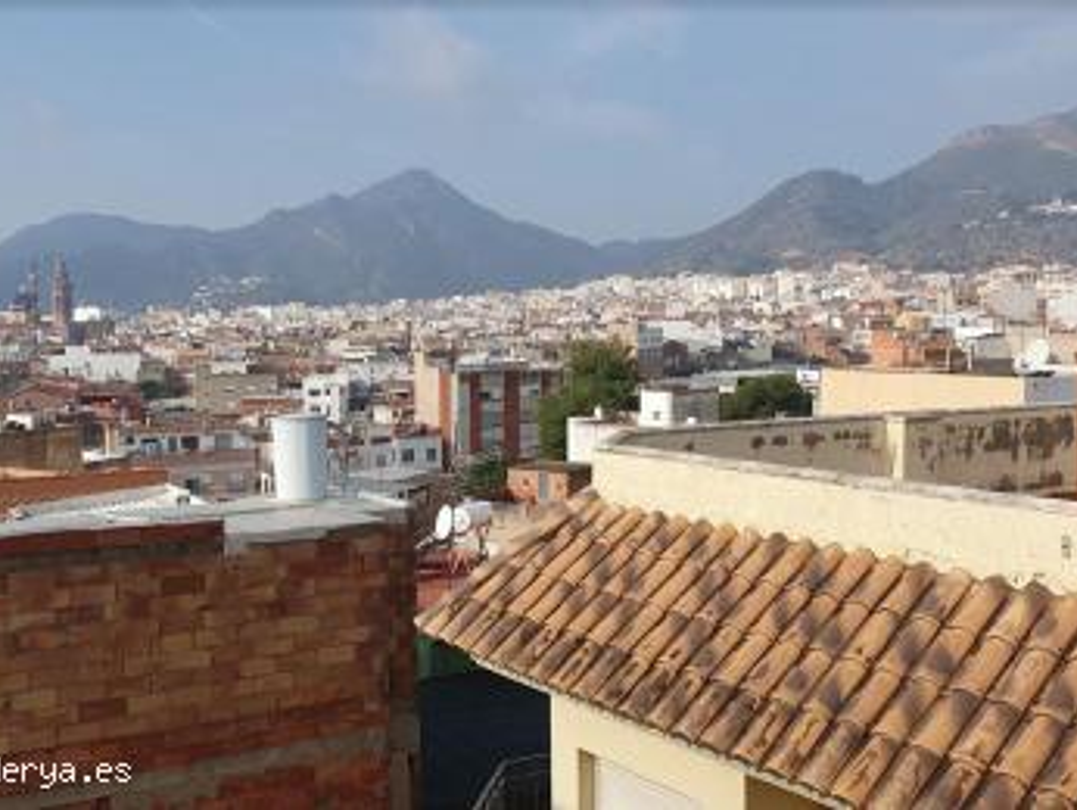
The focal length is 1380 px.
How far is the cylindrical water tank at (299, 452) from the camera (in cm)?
571.9
